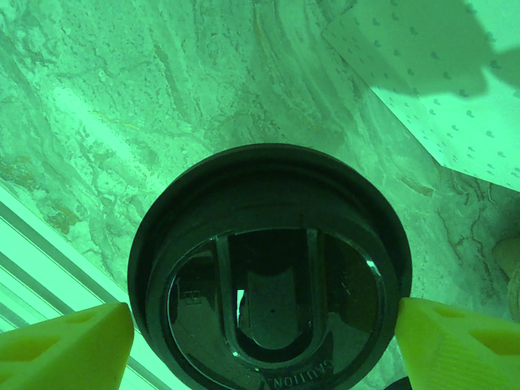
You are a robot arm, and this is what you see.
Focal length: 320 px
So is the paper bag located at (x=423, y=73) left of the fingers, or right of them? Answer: Right.
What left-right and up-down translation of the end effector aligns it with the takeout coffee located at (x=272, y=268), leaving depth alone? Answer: Right 0.2 cm and up 1.9 cm.
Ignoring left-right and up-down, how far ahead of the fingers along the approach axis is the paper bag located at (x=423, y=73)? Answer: 6.2 cm.
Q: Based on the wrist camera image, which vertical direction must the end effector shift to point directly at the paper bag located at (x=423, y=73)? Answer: Up.
